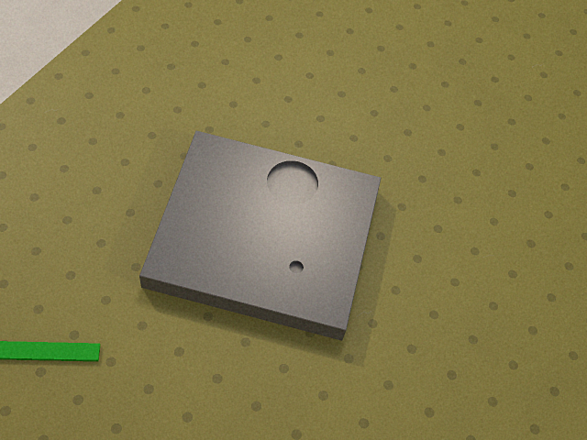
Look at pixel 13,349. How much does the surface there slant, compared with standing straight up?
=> 90 degrees
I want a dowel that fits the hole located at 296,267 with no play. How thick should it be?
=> 1.1 cm
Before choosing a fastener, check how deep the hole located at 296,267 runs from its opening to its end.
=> 0.5 cm
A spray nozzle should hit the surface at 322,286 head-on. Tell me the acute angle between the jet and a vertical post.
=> 0 degrees
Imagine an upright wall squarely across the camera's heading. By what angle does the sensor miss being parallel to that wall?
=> 59 degrees
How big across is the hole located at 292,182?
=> 4.1 cm
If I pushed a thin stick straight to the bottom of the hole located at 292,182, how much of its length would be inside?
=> 0.5 cm
